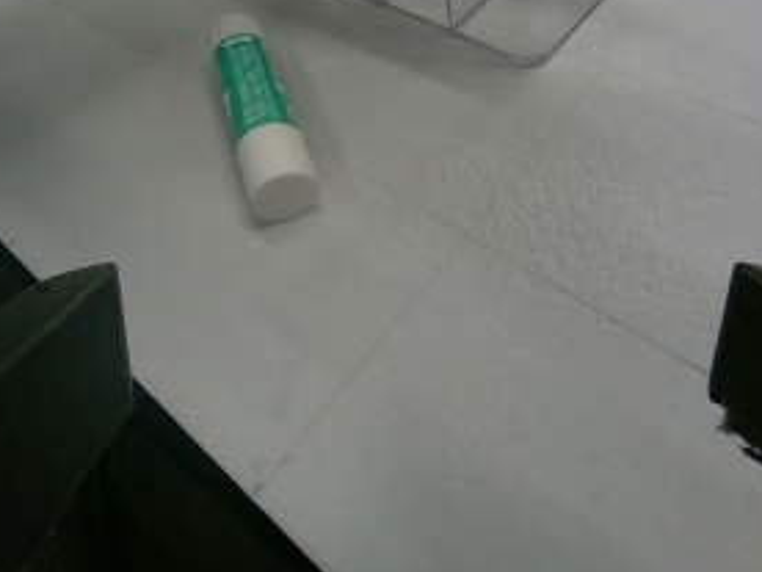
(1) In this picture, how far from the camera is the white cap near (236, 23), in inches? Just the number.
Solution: 10.0
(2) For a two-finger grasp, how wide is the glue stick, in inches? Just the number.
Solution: 0.9
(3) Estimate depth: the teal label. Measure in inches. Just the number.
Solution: 8.9
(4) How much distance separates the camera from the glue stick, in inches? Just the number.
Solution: 8.1
